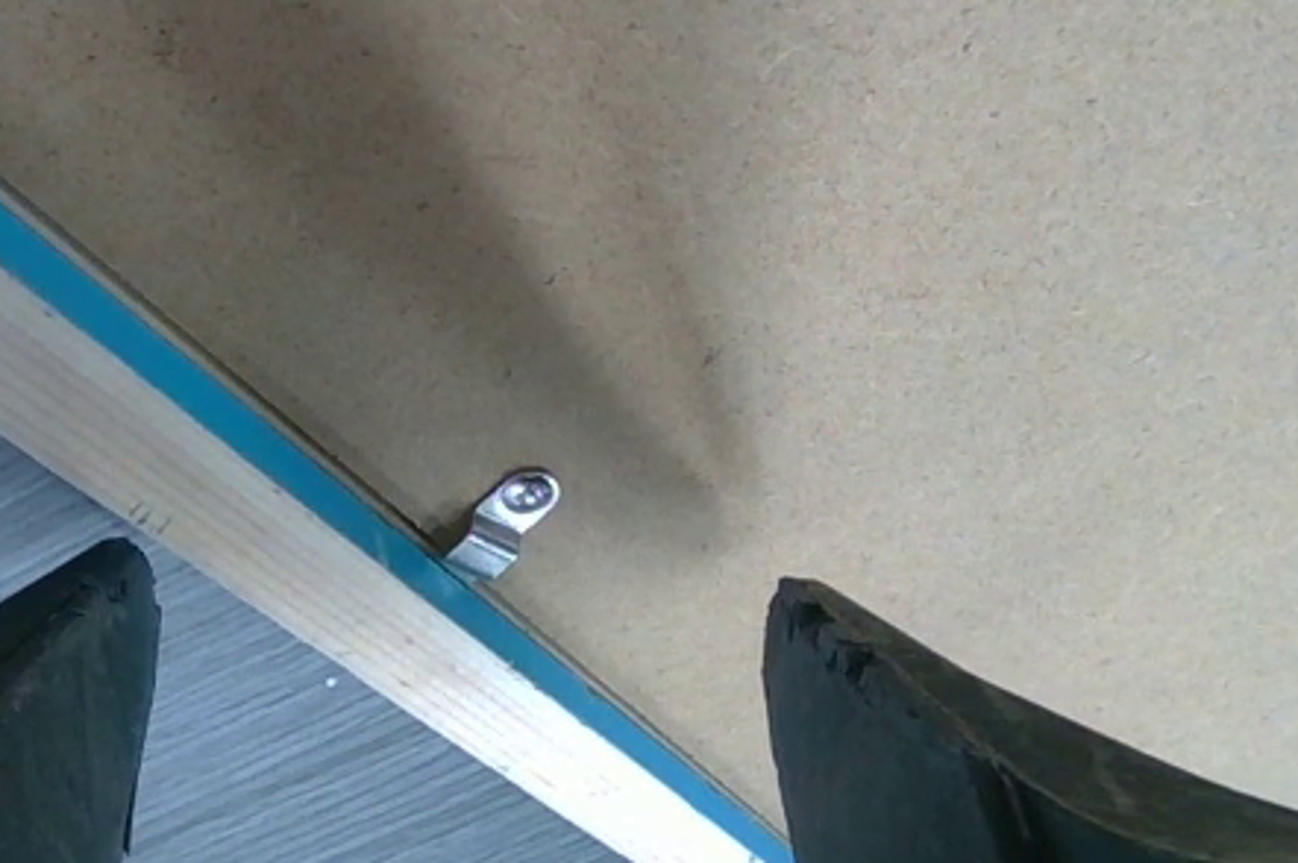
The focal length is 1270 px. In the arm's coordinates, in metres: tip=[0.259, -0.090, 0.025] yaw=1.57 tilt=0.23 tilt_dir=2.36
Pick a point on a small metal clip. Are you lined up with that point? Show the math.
Small metal clip: pixel (503, 518)
Where the gripper would land: (449, 524)
Error right in the picture ≈ 0.007 m
Error up in the picture ≈ 0.000 m
Picture right, in the arm's axes = (cos(yaw), sin(yaw)) = (cos(1.57), sin(1.57)) = (0.001, 1.000)
Picture up, in the arm's axes = (-sin(yaw), cos(yaw)) = (-1.000, 0.001)
Move = error right * picture right + error up * picture up = 0.007 * (0.001, 1.000) + 0.000 * (-1.000, 0.001) = (0.000, 0.007) m
New position = tip + move = (0.259, -0.090) + (0.000, 0.007) = (0.259, -0.083) m
Length of the move = sqrt(0.000^2 + 0.007^2) = 0.007 m
Lined up (within 0.02 m)? 0.007 < 0.02, so yes
